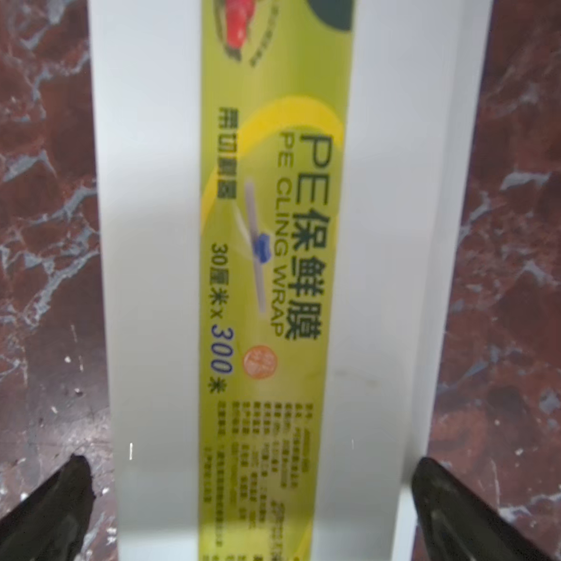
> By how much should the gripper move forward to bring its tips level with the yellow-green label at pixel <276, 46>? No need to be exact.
19 mm
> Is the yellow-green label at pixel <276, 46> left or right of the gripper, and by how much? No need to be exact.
Right: 5 mm
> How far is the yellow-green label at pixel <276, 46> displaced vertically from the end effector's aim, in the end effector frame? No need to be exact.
Up: 100 mm
